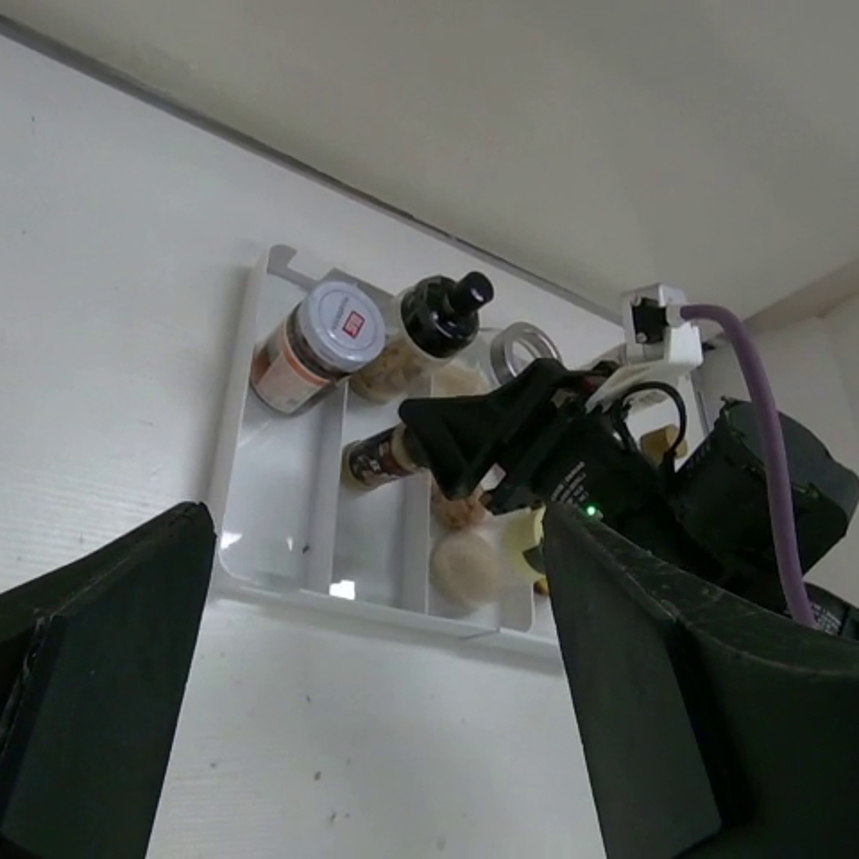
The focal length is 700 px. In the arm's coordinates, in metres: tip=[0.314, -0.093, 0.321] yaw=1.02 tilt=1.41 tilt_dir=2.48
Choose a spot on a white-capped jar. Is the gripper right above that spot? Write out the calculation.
White-capped jar: pixel (330, 339)
Spot straight below the gripper: (54, 692)
Gap right in the image ~ 0.099 m
Gap up in the image ~ 0.213 m
Image right, in the arm's axes = (cos(yaw), sin(yaw)) = (cos(1.02), sin(1.02)) = (0.523, 0.852)
Image up, in the arm's axes = (-sin(yaw), cos(yaw)) = (-0.852, 0.523)
Move = gap right * image right + gap up * image up = 0.099 * (0.523, 0.852) + 0.213 * (-0.852, 0.523) = (-0.130, 0.196) m
New position = tip + move = (0.314, -0.093) + (-0.130, 0.196) = (0.184, 0.103) m
Length of the move = sqrt((-0.130)**2 + 0.196**2) = 0.235 m
Lined up (within 0.02 m)? 0.235 >= 0.02, so no
